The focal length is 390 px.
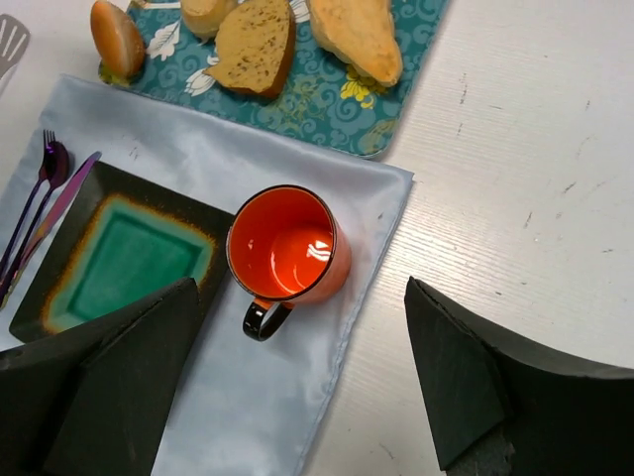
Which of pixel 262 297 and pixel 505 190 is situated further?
pixel 505 190

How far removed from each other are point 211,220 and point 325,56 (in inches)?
8.31

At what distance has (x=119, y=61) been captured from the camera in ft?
1.449

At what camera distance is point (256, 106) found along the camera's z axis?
0.418 m

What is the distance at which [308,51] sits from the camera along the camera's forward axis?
41.6 centimetres

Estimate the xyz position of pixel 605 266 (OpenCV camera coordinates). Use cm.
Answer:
(23.2, 1.8, 30.9)

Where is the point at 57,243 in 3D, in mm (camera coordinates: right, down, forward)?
(-282, 0, 417)

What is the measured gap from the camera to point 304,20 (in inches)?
16.75

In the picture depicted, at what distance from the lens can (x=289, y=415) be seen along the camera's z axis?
1.108ft

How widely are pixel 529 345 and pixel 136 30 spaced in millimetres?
522

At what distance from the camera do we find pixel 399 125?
377 mm

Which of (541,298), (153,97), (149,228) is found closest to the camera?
(541,298)

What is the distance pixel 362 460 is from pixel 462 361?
27.2 centimetres

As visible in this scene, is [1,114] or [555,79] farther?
[1,114]

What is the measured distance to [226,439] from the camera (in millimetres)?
348

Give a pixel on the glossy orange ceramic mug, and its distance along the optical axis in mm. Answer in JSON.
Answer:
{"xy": [287, 243], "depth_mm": 367}

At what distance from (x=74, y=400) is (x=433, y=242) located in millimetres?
313

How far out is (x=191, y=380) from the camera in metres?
0.372
